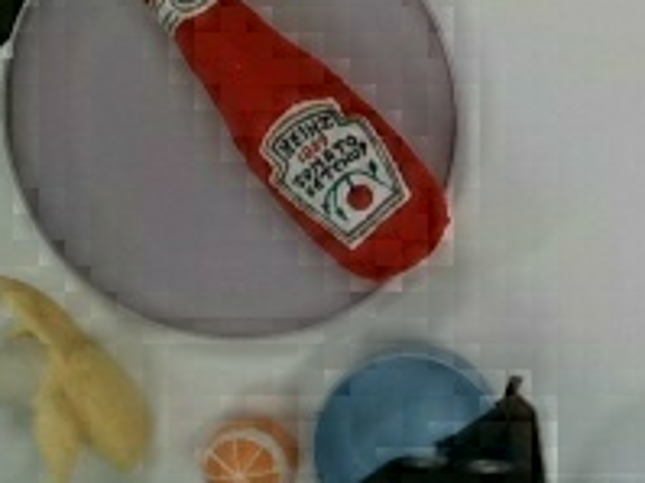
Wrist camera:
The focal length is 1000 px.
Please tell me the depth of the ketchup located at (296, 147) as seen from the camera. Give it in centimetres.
48.3cm

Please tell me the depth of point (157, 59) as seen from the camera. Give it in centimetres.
56.8cm

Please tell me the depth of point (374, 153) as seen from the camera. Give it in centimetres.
48.0cm

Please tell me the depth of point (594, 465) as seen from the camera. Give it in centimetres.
52.1cm

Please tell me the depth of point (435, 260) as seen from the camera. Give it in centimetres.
53.9cm

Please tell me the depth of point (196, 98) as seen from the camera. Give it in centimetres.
56.7cm

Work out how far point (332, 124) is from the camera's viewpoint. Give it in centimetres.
48.3cm

